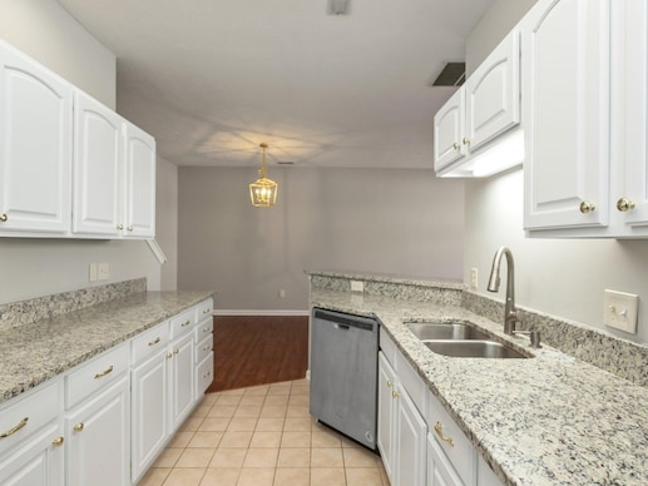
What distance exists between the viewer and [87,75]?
7.62 ft

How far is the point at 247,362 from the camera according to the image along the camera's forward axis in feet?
13.1

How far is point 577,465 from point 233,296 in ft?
20.5

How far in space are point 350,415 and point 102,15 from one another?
111 inches

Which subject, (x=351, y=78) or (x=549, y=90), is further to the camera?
(x=351, y=78)

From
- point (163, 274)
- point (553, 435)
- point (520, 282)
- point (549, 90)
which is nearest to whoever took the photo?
point (553, 435)

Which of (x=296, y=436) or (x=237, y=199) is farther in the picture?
(x=237, y=199)

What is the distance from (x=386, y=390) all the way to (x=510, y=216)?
1.08 m

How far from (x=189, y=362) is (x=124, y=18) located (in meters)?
2.17

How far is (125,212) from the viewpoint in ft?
7.39

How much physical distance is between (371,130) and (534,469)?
4.15 meters

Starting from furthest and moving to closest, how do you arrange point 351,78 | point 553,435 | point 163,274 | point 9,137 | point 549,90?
point 163,274, point 351,78, point 9,137, point 549,90, point 553,435

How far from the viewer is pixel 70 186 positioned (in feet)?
5.76

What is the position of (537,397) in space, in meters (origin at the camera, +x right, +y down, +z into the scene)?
(0.57, 0.41, 0.97)

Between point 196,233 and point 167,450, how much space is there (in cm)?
477

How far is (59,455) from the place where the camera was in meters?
1.23

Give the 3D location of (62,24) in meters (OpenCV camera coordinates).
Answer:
(-1.48, -1.23, 2.09)

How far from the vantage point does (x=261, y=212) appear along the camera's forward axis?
659 centimetres

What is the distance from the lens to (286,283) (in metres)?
6.59

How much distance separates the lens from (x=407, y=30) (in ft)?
7.54

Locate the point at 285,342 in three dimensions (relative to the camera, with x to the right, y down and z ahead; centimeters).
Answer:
(-51, 132, 484)

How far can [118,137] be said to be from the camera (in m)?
2.18

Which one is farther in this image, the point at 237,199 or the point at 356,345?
the point at 237,199
